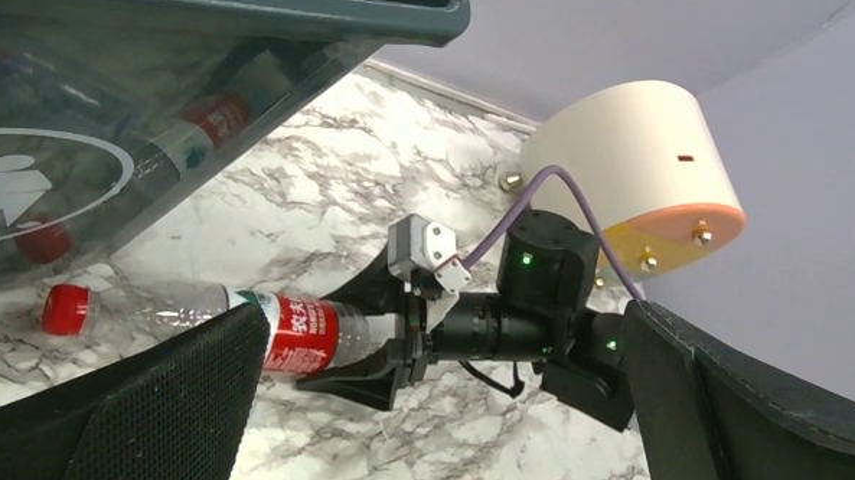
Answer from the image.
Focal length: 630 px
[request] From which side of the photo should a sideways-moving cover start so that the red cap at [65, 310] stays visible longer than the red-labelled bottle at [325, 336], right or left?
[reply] right
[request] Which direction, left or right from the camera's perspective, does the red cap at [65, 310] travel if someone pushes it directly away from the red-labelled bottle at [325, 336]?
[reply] left
